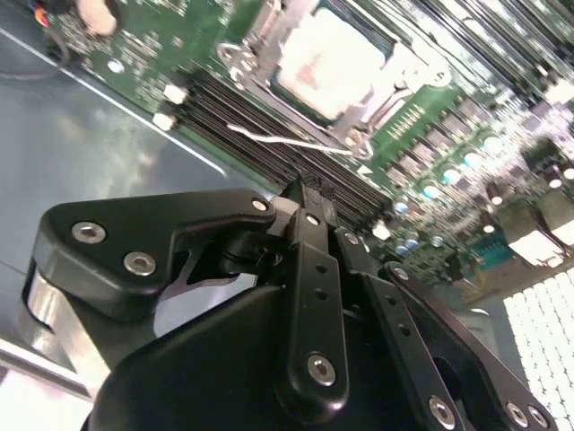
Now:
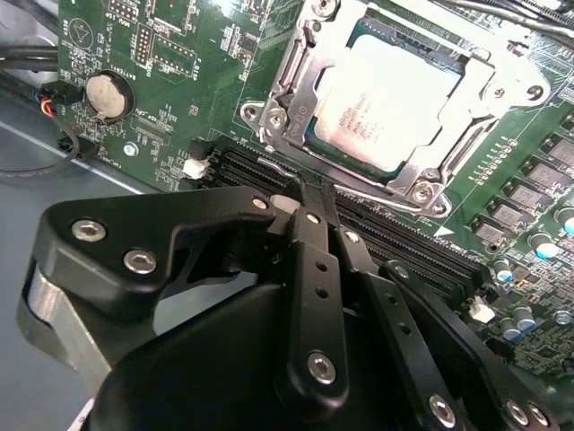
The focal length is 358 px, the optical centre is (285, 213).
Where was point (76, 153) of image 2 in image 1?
[66, 63]
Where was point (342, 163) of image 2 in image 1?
[295, 107]
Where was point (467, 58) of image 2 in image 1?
[396, 42]
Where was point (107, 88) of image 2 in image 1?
[98, 7]
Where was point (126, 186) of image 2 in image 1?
[108, 98]
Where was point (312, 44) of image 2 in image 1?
[284, 6]
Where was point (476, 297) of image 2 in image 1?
[378, 220]
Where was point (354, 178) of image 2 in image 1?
[303, 120]
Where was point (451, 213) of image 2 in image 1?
[372, 157]
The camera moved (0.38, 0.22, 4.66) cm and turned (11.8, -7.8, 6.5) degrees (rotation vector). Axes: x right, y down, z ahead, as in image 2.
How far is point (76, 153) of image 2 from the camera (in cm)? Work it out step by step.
Match in image 1: (66, 63)
Lens distortion: small
With the camera's turn undone = (66, 63) rotated by (-11.8, 7.8, -6.5) degrees = (128, 170)
Parallax in x = 128 - 76 = 52 px
Pixels from centre = 128 - 285 = -157 px
Depth = (focal length × move right - pixels from centre × move ahead) / parallax = (358 × 0.38 - (-157) × 4.66) / 52 = (136.04 - (-731.62)) / 52 = 867.66 / 52 = 16.7 cm
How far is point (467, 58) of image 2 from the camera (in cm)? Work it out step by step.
Match in image 1: (396, 42)
Lens distortion: small
With the camera's turn undone = (396, 42) rotated by (-11.8, 7.8, -6.5) degrees = (425, 106)
Parallax in y = 106 - 58 = 48 px
Pixels from centre = 106 - 213 = -107 px
Depth = (focal length × move down - pixels from centre × move ahead) / parallax = (358 × 0.22 - (-107) × 4.66) / 48 = (78.76 - (-498.62)) / 48 = 577.38 / 48 = 12.0 cm
